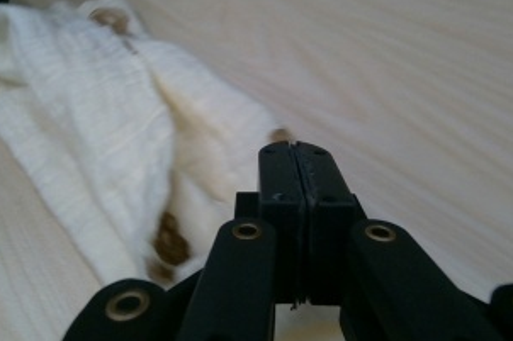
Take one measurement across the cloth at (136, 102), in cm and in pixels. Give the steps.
True size ≈ 9.7 cm
Edge pixels: (31, 178), (195, 60)
Apparent size = √((195 - 31)² + (178 - 60)²) = 202 px
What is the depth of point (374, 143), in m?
0.170
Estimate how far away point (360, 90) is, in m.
0.189
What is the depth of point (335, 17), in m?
0.224
